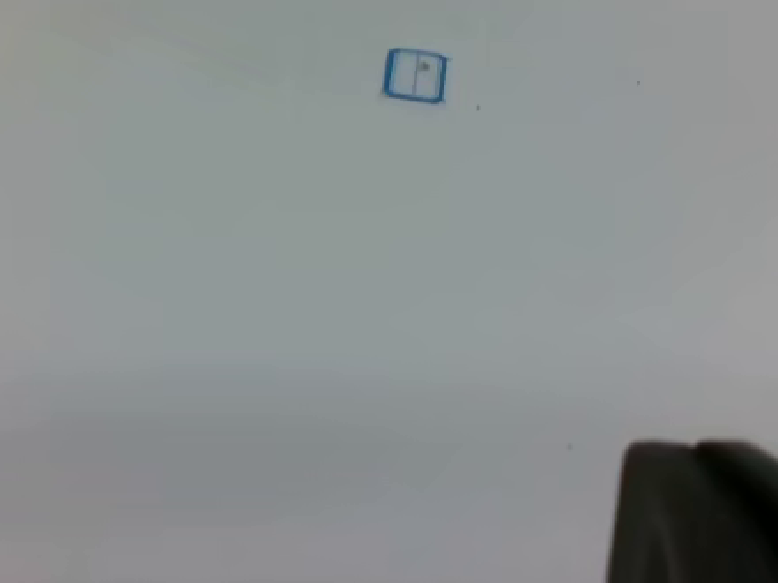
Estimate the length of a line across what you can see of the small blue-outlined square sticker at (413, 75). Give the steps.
True size ≈ 2.7 cm
Opposite edges: (385, 71), (445, 80)
Size in pixels = √((445 − 385)² + (80 − 71)²) = 61 px
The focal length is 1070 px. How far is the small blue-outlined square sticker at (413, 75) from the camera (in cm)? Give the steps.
Depth = focal length × true size ÷ size in pixels = 1070 × 2.7 ÷ 61 = 47.4 cm
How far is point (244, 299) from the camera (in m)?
0.366
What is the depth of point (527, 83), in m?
0.492
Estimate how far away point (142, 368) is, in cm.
33.7
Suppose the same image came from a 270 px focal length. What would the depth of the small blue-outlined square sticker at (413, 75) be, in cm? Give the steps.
Depth = focal length × true size ÷ size in pixels = 270 × 2.7 ÷ 61 = 12.0 cm
